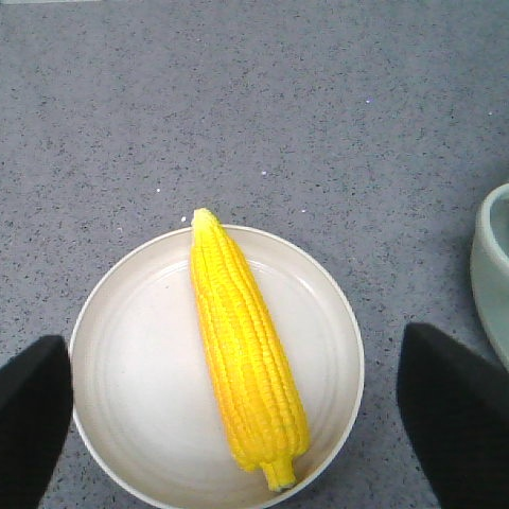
How big is the gap between the gripper tips and the white plate located at (145, 410)? -> 25.3 cm.
